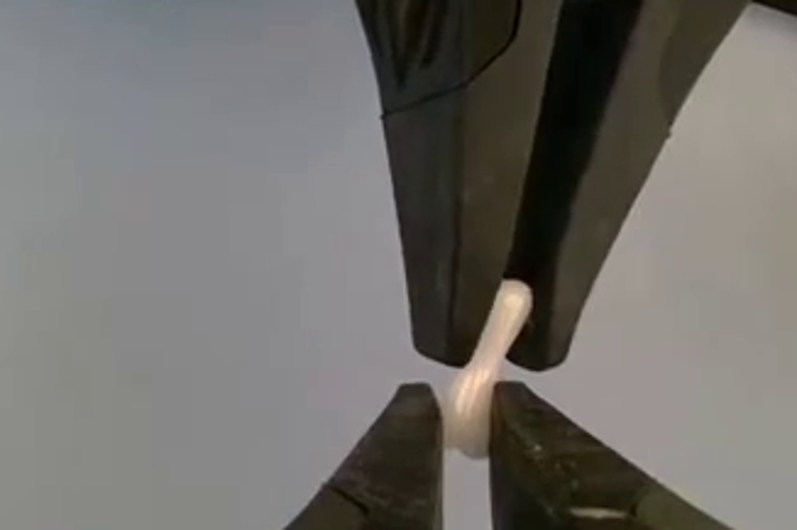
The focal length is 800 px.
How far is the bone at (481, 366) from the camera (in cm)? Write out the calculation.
Real size ≈ 2.3 cm
Opposite edges: (457, 448), (507, 282)
Size in pixels = √((507 - 457)² + (448 - 282)²) = 173 px
Depth = focal length × real size / size in pixels = 800 × 2.3 / 173 = 10.6 cm
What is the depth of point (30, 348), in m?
0.241
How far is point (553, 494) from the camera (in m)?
0.074
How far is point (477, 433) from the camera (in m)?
0.103
